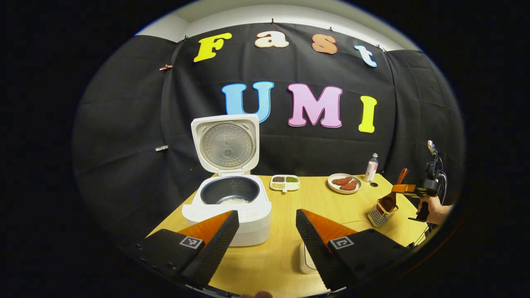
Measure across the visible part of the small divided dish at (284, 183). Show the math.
True size ≈ 16.3 cm
Edges: (270, 184), (300, 184)
Size in the image = 300 − 270 = 30 px
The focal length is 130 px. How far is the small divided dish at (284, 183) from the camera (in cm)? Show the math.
Depth = focal length × true size / size in the image = 130 × 16.3 / 30 = 70.6 cm
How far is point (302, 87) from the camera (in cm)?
68.5
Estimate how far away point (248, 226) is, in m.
0.242
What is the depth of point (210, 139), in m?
0.437
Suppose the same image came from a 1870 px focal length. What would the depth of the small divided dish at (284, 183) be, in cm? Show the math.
Depth = focal length × true size / size in the image = 1870 × 16.3 / 30 = 1016.0 cm
